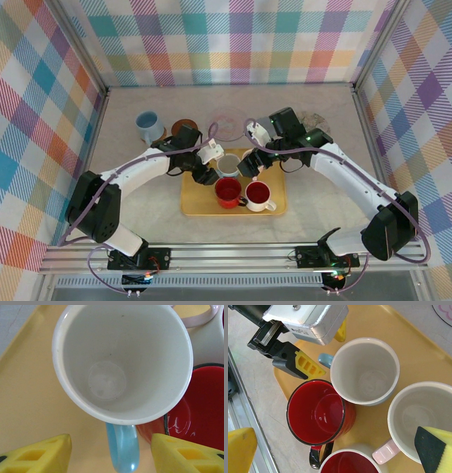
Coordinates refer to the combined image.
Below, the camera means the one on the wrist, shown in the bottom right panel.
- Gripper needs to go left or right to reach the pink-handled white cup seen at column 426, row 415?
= right
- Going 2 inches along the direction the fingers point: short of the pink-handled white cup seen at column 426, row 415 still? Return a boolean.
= True
